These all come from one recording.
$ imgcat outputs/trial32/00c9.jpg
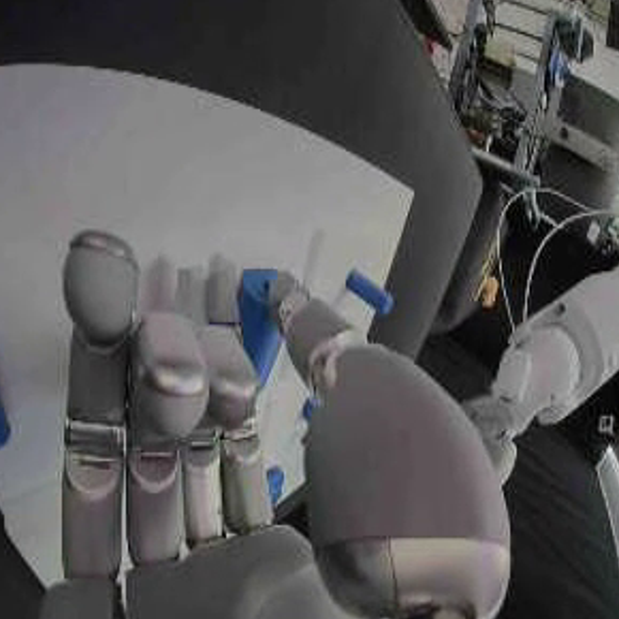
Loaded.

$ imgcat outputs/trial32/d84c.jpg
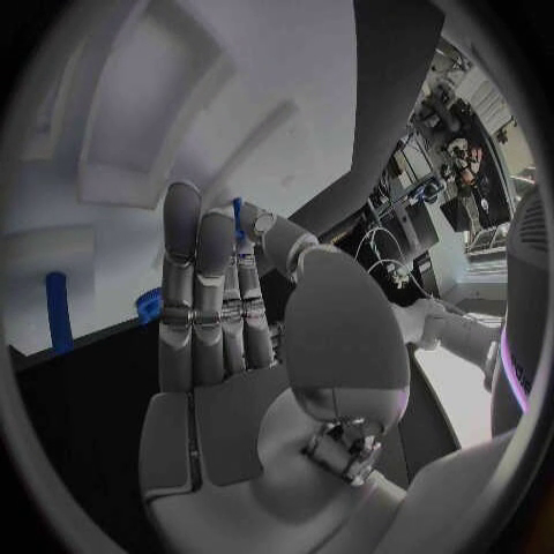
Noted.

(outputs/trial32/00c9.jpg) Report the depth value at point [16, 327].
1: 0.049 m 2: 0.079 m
2

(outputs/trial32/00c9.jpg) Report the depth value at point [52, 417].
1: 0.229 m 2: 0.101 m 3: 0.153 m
2

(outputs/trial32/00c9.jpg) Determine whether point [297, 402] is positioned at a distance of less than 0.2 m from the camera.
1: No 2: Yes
1

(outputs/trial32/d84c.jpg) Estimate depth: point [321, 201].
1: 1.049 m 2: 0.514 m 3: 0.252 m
3

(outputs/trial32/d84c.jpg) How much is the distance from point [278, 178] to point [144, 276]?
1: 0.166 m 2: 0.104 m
1

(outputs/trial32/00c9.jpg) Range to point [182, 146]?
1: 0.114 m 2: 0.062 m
1

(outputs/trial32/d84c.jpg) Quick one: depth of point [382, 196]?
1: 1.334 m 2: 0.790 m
1

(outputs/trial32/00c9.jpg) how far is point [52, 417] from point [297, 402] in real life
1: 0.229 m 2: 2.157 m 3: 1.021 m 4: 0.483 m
1

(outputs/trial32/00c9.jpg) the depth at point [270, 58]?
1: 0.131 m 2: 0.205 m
1

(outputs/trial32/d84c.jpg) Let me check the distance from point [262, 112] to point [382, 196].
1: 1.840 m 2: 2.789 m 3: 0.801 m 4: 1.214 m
1

